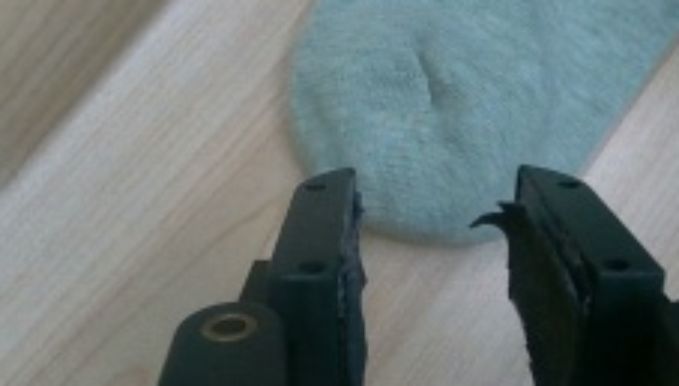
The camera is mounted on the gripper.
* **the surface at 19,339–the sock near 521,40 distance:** 5.0 inches
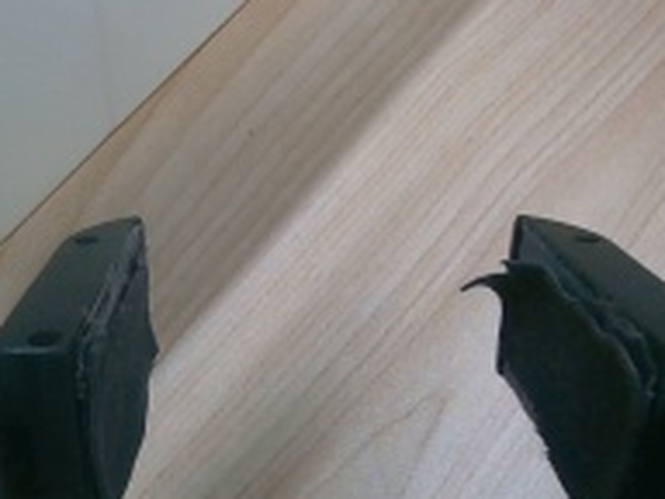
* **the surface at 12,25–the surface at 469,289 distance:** 4.2 inches
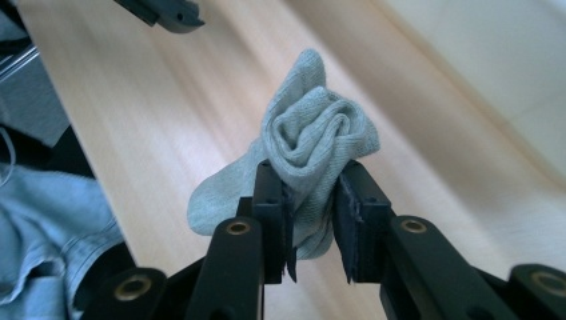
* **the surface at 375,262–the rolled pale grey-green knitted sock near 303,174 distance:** 1.2 inches
